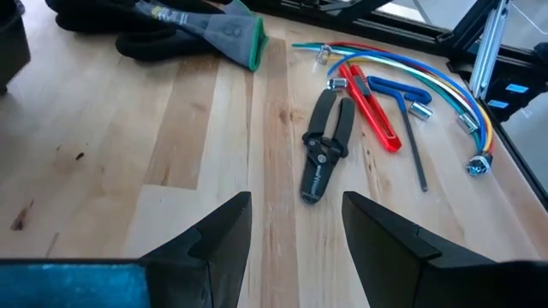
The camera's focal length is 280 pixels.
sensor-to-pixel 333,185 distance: 27.4 cm
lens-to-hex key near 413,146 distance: 33.4 cm
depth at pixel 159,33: 30.1 cm
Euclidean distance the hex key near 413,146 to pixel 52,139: 36.9 cm
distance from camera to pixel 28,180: 20.8 cm
